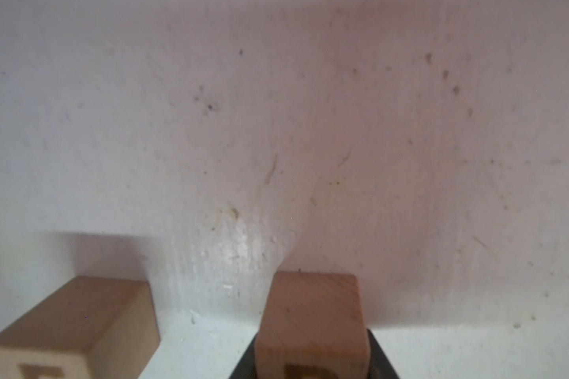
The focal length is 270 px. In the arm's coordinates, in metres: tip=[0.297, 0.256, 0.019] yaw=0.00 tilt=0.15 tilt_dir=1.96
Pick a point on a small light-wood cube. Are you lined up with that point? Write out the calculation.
Small light-wood cube: at (72, 356)
Going straight down, the gripper lands at: (319, 345)
Offset right in the image ≈ -0.069 m
Offset up in the image ≈ 0.013 m, after correcting for the viewing angle (in raw pixels, the point is below the landing spot)
Image right, in the arm's axes = (cos(yaw), sin(yaw)) = (cos(0.00), sin(0.00)) = (1.000, 0.000)
Image up, in the arm's axes = (-sin(yaw), cos(yaw)) = (0.000, 1.000)
Move = offset right × image right + offset up × image up = -0.069 × (1.000, 0.000) + 0.013 × (0.000, 1.000) = (-0.069, 0.013) m
Target = tip + move = (0.297, 0.256) + (-0.069, 0.013) = (0.228, 0.269) m
Length of the move = √((-0.069)² + 0.013²) = 0.070 m
Lined up (within 0.02 m)? 0.070 ≥ 0.02, so no
